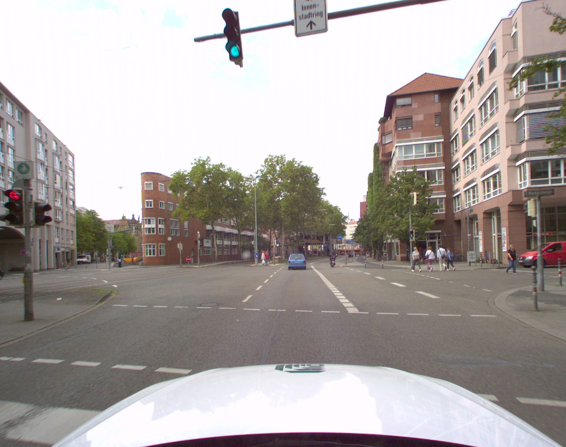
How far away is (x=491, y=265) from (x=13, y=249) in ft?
195

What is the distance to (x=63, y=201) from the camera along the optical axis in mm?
51716

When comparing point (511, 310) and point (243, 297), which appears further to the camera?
point (243, 297)

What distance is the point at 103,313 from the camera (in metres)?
7.77

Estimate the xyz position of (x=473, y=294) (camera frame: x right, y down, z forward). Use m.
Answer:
(6.30, 2.30, 9.47)

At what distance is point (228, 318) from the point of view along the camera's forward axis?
22.1 feet

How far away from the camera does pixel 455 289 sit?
1068 cm

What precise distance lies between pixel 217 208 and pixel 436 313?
42.5 m

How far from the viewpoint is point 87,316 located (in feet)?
24.5

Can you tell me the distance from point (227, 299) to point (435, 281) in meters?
9.57

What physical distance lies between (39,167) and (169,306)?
4.58 meters

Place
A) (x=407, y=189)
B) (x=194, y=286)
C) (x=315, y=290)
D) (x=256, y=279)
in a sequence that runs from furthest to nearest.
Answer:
(x=407, y=189)
(x=256, y=279)
(x=194, y=286)
(x=315, y=290)

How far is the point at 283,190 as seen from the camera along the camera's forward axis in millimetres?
43657

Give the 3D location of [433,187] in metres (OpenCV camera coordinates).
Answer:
(18.91, -4.34, 37.33)

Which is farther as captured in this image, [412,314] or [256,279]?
[256,279]

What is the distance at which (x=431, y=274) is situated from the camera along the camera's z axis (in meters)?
16.8

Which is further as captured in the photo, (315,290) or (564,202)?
(564,202)

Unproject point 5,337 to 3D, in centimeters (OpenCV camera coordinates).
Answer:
(-518, 211, 570)

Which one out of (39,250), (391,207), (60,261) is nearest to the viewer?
(391,207)

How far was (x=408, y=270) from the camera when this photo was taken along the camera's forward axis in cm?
2007

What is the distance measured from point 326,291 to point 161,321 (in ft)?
19.8

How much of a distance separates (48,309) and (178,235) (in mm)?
57980

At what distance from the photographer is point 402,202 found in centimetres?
3302
